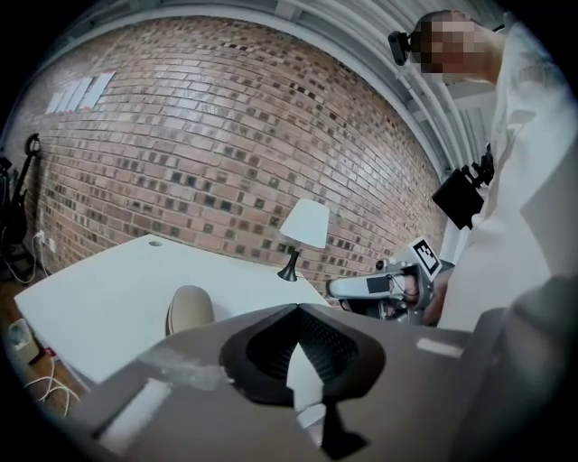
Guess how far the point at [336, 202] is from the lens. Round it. 75 cm
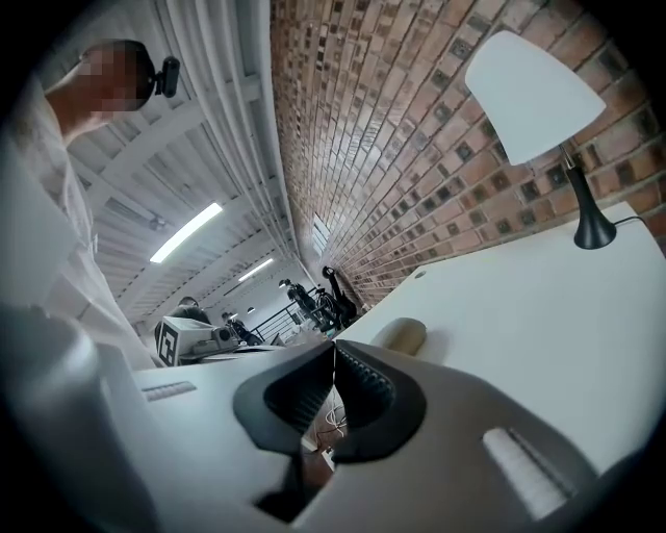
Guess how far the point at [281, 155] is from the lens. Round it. 144 cm
